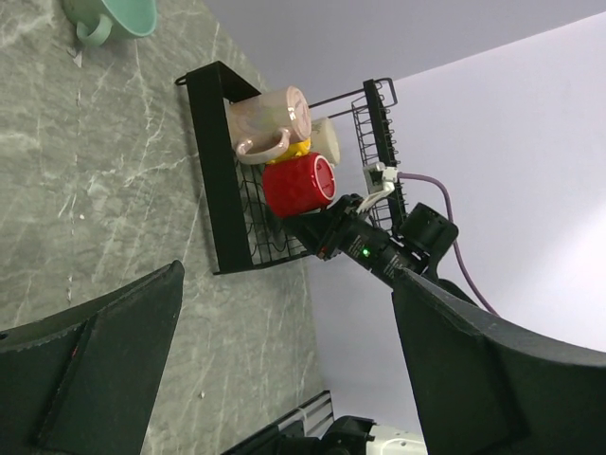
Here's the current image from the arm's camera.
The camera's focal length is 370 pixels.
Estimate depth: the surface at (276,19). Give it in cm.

70.5

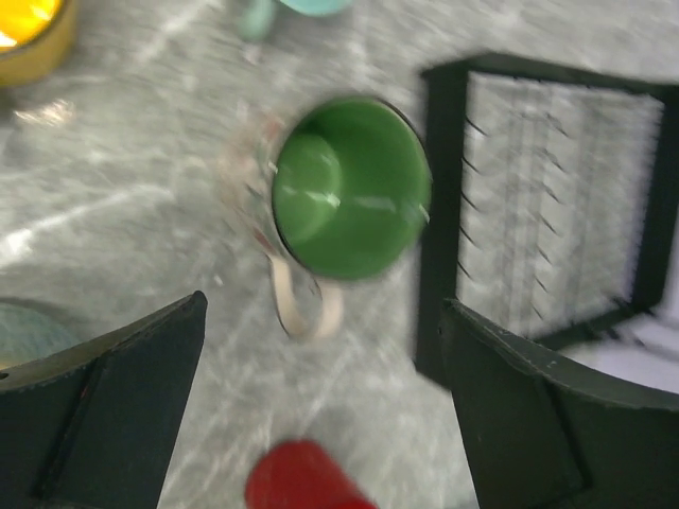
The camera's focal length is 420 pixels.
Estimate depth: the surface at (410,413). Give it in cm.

43.6

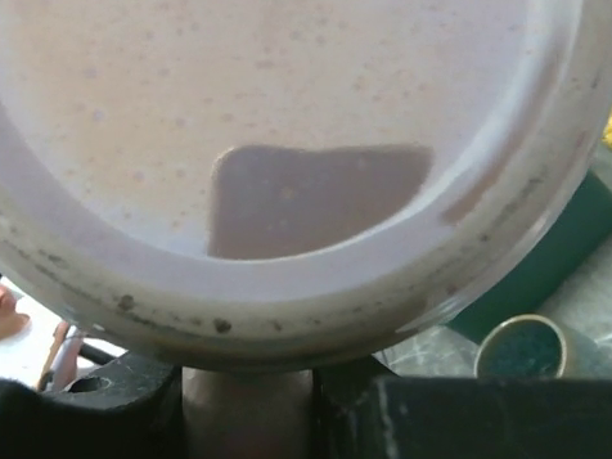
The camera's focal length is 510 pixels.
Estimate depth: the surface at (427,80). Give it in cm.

7.5

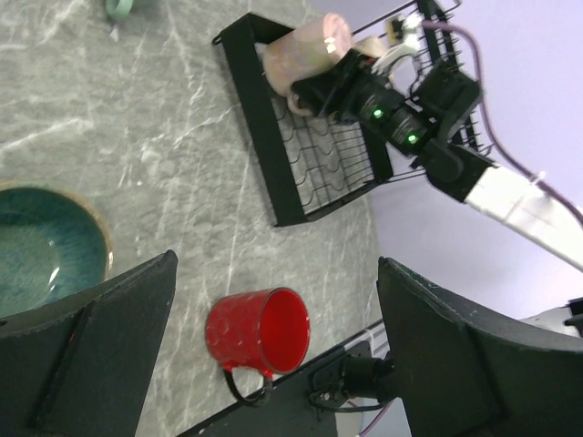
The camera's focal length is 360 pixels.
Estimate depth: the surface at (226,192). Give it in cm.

46.3

